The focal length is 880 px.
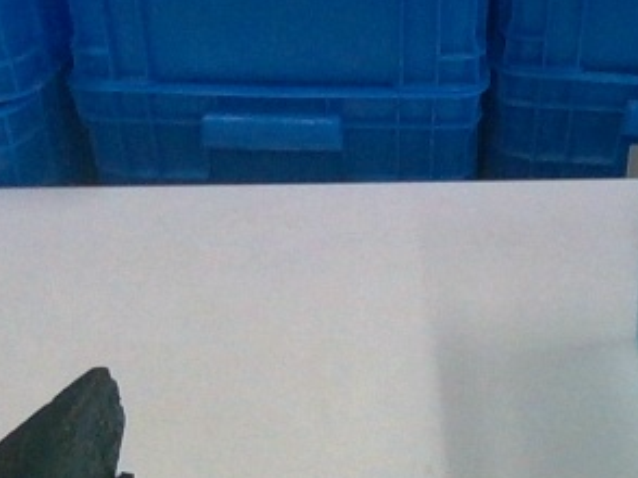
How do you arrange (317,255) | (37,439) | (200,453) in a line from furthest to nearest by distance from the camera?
(317,255) > (200,453) > (37,439)

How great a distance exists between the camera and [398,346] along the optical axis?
0.482 m

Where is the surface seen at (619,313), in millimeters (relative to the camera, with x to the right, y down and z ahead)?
(170, 43, 488)

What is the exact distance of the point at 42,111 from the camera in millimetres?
656

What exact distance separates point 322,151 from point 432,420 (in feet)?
0.901

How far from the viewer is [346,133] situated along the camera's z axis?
66.0 cm

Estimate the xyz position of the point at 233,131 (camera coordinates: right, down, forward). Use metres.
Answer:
(-0.062, -0.080, 0.656)

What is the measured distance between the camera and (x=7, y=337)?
0.512m

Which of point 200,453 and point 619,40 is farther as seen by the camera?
point 619,40

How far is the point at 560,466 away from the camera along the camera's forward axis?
404 mm

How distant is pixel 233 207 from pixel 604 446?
0.986 feet

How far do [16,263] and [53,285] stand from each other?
3.7cm

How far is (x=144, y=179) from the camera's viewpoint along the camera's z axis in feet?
2.316

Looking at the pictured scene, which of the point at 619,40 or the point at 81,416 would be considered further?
the point at 619,40

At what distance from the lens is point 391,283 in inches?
20.82

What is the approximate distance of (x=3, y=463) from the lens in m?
0.086

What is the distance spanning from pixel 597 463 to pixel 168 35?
413 mm

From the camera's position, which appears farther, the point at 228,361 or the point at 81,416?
the point at 228,361

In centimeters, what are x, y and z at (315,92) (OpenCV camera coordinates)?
(-0.1, -10.8, 64.3)

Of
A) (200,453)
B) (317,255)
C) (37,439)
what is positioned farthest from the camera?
(317,255)

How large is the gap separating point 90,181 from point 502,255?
14.03 inches

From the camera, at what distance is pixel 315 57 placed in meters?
0.630

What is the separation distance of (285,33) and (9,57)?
0.611 ft
